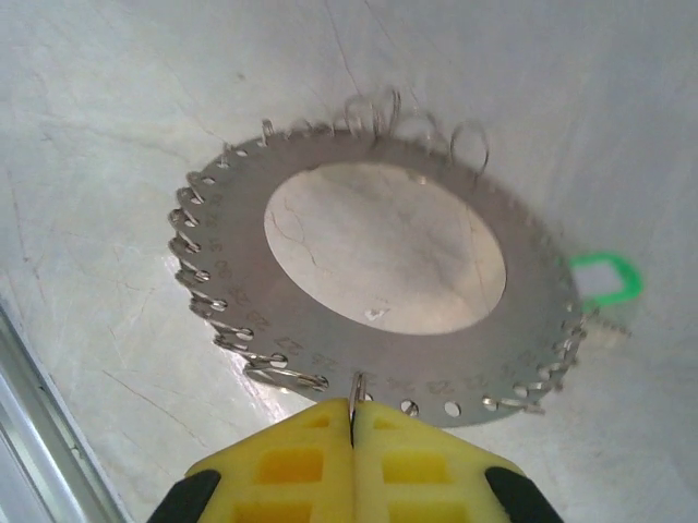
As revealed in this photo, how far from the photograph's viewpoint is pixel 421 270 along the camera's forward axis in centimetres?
20.1

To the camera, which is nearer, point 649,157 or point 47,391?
point 649,157

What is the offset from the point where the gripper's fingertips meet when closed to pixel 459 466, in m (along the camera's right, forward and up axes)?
(0.016, -0.029, 0.005)

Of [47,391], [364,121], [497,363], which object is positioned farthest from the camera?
[47,391]

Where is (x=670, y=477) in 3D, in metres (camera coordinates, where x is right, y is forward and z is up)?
(0.141, 0.184, -0.093)

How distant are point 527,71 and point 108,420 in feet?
0.883

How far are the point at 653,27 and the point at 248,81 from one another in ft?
0.620

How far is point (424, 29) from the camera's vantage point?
204mm

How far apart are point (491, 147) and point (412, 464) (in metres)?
0.164

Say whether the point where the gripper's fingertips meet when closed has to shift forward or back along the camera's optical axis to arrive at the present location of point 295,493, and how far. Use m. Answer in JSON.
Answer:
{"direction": "back", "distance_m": 0.034}

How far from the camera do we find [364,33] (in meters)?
0.208

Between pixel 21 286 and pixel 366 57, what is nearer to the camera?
pixel 366 57

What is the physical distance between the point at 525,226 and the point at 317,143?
105mm

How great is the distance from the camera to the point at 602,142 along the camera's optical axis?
0.191 meters

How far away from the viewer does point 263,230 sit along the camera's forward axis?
20.1cm

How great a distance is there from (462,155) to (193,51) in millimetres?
147

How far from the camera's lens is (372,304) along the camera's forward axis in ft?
0.668

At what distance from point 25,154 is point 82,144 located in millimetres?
35

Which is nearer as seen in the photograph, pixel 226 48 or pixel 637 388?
pixel 637 388

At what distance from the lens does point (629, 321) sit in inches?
7.39

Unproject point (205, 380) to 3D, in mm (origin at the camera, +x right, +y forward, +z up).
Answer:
(-69, 214, -59)

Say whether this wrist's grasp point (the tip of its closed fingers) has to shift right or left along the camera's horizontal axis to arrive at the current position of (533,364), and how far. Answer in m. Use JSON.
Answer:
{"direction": "right", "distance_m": 0.080}

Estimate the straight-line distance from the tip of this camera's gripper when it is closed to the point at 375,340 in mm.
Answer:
99

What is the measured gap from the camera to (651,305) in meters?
0.187

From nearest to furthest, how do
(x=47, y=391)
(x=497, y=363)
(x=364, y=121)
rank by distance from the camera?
(x=497, y=363), (x=364, y=121), (x=47, y=391)

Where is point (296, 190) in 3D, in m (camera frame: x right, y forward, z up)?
(-0.023, 0.210, 0.036)

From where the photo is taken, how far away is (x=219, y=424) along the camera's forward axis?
0.212 metres
